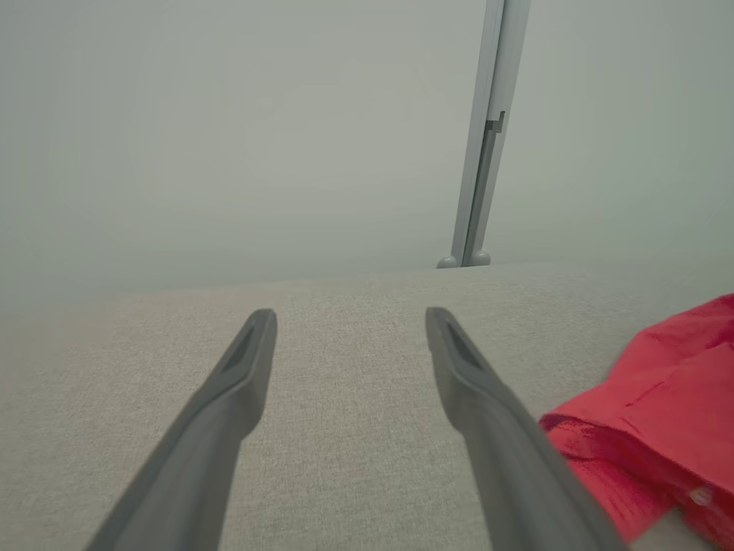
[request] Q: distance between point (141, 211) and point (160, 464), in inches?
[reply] 25.7 in
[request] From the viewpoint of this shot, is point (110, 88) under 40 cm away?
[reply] no
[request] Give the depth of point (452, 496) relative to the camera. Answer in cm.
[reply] 18.8 cm
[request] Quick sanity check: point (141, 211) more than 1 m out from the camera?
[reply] no
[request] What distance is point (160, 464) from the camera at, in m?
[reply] 0.056 m
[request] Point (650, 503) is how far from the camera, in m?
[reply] 0.174 m
